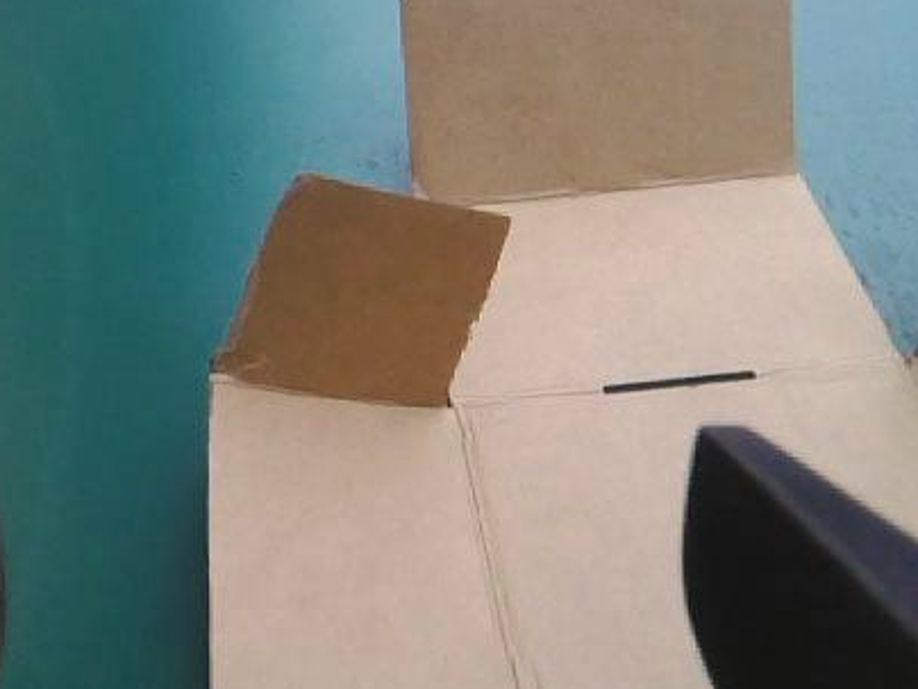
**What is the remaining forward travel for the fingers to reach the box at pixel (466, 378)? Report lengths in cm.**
~29.1 cm

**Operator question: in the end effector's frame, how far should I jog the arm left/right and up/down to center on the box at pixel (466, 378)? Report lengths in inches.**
Right 2.2 in, then down 5.6 in

